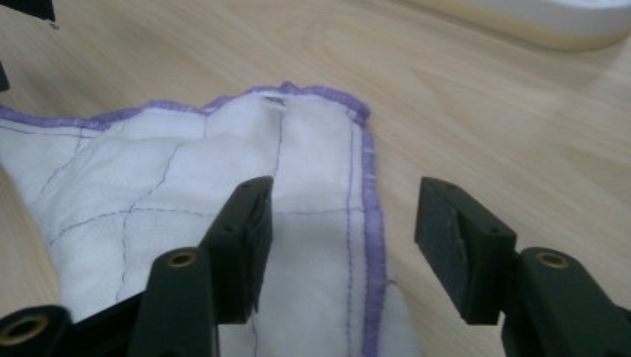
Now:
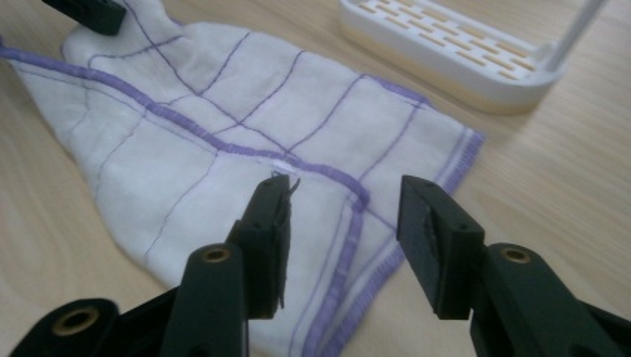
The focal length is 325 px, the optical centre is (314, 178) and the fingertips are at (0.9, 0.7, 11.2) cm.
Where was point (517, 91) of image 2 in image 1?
[605, 16]
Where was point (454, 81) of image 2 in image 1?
[520, 18]
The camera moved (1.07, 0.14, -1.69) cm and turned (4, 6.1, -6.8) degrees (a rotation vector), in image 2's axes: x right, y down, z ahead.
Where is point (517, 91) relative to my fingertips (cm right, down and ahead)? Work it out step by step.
Same point in image 1: (605, 16)
Lens distortion: small
With the camera's turn undone = (605, 16) rotated by (-4, -6.1, 6.8) degrees = (555, 85)
Parallax in x = 555 − 517 = 38 px
Pixels from centre = 555 − 314 = 241 px
Depth = (focal length × move right − pixels from centre × move ahead) / parallax = (325 × 1.07 − 241 × (-1.69)) / 38 = (347.75 − (-407.29)) / 38 = 755.04 / 38 = 19.9 cm
Right of the camera = (x − centre x) × depth / focal length = (517 − 314) × 19.9 / 325 = 12.4 cm
Down from the camera = (y − centre y) × depth / focal length = (91 − 178) × 19.9 / 325 = -5.3 cm
From the fingertips = (right, down, depth) − fingertips = (12.4, -5.3, 19.9) − (0.9, 0.7, 11.2) = (11.5, -6.0, 8.7) cm
Between the fingers? no
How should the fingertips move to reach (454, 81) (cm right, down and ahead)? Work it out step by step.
Same point in image 1: (520, 18)
Lens distortion: small
With the camera's turn undone = (520, 18) rotated by (-4, -6.1, 6.8) degrees = (484, 75)
Parallax in x = 484 − 454 = 30 px
Pixels from centre = 484 − 314 = 170 px
Depth = (focal length × move right − pixels from centre × move ahead) / parallax = (325 × 1.07 − 170 × (-1.69)) / 30 = (347.75 − (-287.3)) / 30 = 635.05 / 30 = 21.2 cm
Right of the camera = (x − centre x) × depth / focal length = (454 − 314) × 21.2 / 325 = 9.1 cm
Down from the camera = (y − centre y) × depth / focal length = (81 − 178) × 21.2 / 325 = -6.3 cm
From the fingertips = (right, down, depth) − fingertips = (9.1, -6.3, 21.2) − (0.9, 0.7, 11.2) = (8.2, -7.0, 10.0) cm
Between the fingers? no
